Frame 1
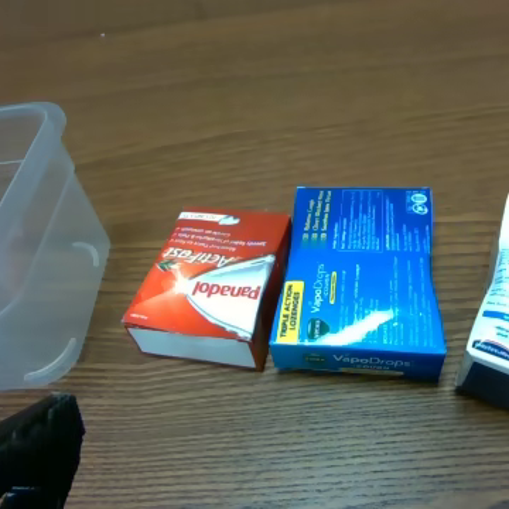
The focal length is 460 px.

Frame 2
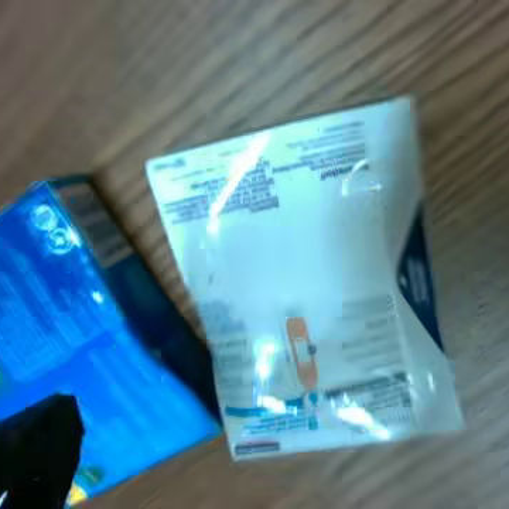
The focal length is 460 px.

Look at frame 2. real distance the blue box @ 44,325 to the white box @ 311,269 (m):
0.103
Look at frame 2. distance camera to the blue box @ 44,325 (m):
0.167
